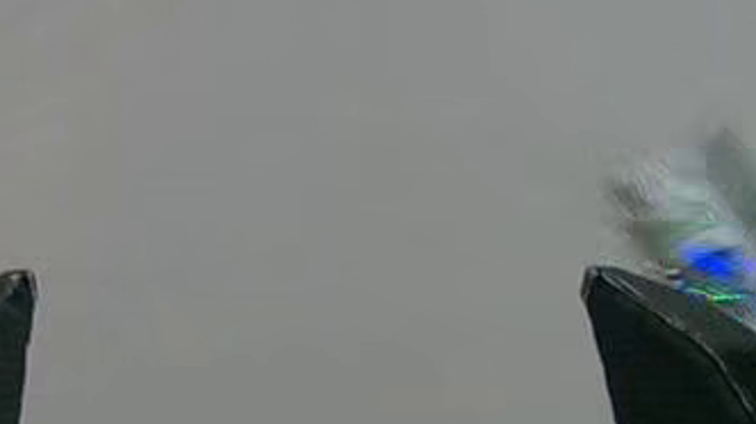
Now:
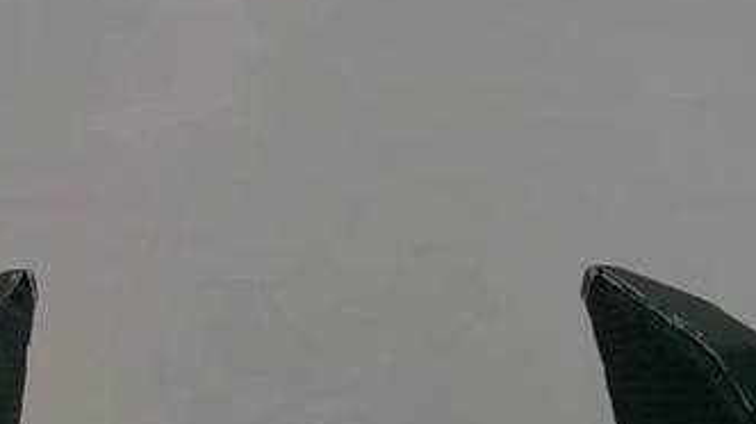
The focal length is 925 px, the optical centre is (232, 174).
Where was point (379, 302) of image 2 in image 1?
[179, 291]
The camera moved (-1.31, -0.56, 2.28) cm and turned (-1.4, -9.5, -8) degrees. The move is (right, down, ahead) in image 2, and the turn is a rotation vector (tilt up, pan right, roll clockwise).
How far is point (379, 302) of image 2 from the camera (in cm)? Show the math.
Match in image 1: (179, 291)
Lens distortion: small
Corrected for the turn = (179, 291) rotated by (1.4, 9.5, 8) degrees = (318, 271)
Disparity in x = 318 − 379 = -61 px
Pixels from centre = 318 − 232 = 86 px
Depth = (focal length × move right − pixels from centre × move ahead) / disparity = (925 × (-1.31) − 86 × 2.28) / (-61) = (-1211.75 − 196.08) / (-61) = -1407.83 / (-61) = 23.1 cm
